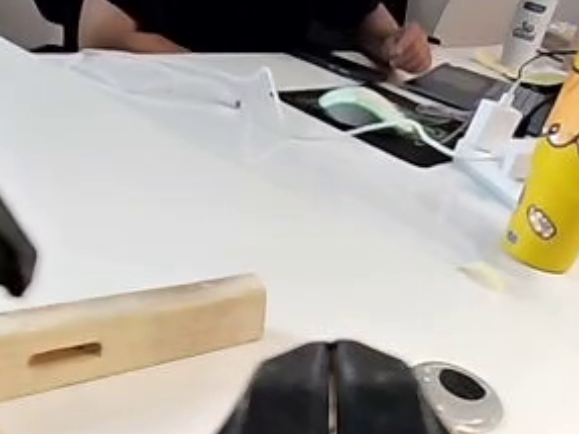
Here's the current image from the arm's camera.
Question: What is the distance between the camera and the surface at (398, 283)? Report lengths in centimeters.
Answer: 34.9 centimeters

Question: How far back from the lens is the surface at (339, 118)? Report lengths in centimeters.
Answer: 59.0 centimeters

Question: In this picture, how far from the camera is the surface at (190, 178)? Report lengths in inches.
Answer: 16.1 inches

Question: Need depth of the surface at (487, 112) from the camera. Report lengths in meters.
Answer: 0.657 meters

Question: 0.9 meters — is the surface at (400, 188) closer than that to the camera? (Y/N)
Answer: Y

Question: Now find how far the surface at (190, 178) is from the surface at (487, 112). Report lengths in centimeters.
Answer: 37.3 centimeters

